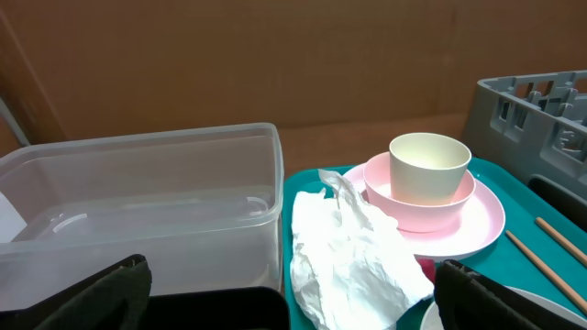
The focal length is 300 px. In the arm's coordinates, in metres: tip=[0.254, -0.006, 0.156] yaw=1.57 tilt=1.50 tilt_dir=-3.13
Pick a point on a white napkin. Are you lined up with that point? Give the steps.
White napkin: at (359, 280)
Going straight down, the gripper lands: below the picture
Error right in the picture ≈ 0.045 m
Error up in the picture ≈ 0.097 m
Picture right, in the arm's axes = (cos(yaw), sin(yaw)) = (cos(1.57), sin(1.57)) = (0.001, 1.000)
Picture up, in the arm's axes = (-sin(yaw), cos(yaw)) = (-1.000, 0.001)
Move = error right × picture right + error up × picture up = 0.045 × (0.001, 1.000) + 0.097 × (-1.000, 0.001) = (-0.097, 0.045) m
Goal = tip + move = (0.254, -0.006) + (-0.097, 0.045) = (0.157, 0.039) m
Distance to move = √((-0.097)² + 0.045²) = 0.107 m
Lined up (within 0.02 m)? 0.107 ≥ 0.02, so no
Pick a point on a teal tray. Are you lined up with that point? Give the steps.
Teal tray: at (500, 261)
Going straight down, the gripper lands: below the picture
Error right in the picture ≈ 0.192 m
Error up in the picture ≈ 0.140 m
Picture right, in the arm's axes = (cos(yaw), sin(yaw)) = (cos(1.57), sin(1.57)) = (0.001, 1.000)
Picture up, in the arm's axes = (-sin(yaw), cos(yaw)) = (-1.000, 0.001)
Move = error right × picture right + error up × picture up = 0.192 × (0.001, 1.000) + 0.140 × (-1.000, 0.001) = (-0.140, 0.192) m
Goal = tip + move = (0.254, -0.006) + (-0.140, 0.192) = (0.114, 0.186) m
Distance to move = √((-0.140)² + 0.192²) = 0.238 m
Lined up (within 0.02 m)? 0.238 ≥ 0.02, so no
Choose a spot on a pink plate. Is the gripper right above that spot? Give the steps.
Pink plate: at (451, 243)
Going straight down, the gripper lands: below the picture
Error right in the picture ≈ 0.152 m
Error up in the picture ≈ 0.160 m
Picture right, in the arm's axes = (cos(yaw), sin(yaw)) = (cos(1.57), sin(1.57)) = (0.001, 1.000)
Picture up, in the arm's axes = (-sin(yaw), cos(yaw)) = (-1.000, 0.001)
Move = error right × picture right + error up × picture up = 0.152 × (0.001, 1.000) + 0.160 × (-1.000, 0.001) = (-0.160, 0.152) m
Goal = tip + move = (0.254, -0.006) + (-0.160, 0.152) = (0.094, 0.146) m
Distance to move = √((-0.160)² + 0.152²) = 0.221 m
Lined up (within 0.02 m)? 0.221 ≥ 0.02, so no
